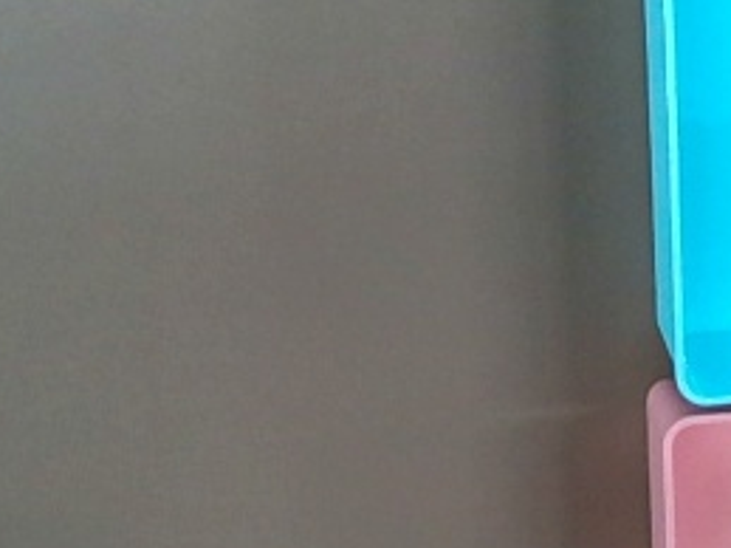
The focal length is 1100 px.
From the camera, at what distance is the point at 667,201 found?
1.665 feet

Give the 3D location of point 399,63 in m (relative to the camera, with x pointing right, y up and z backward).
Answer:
(0.019, 0.110, -0.581)

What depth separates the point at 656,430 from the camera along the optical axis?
55.6 centimetres

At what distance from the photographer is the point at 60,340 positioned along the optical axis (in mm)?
622

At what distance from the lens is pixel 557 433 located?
1.994 feet

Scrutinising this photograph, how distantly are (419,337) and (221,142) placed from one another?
150 millimetres

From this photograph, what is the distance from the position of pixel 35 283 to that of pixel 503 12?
0.965ft

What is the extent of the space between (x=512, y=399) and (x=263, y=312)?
0.480ft

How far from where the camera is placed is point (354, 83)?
0.585 m

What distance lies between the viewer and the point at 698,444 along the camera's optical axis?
1.980ft

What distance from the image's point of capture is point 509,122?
58.1 centimetres

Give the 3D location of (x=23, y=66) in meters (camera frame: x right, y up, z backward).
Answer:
(-0.179, 0.109, -0.598)

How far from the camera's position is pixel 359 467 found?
62.1 cm

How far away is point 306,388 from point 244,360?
3.8 cm

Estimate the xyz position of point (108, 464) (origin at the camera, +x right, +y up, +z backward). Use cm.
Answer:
(-14.5, -10.9, -63.2)

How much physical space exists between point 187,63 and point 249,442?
0.210 meters

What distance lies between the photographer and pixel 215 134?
59.5 centimetres
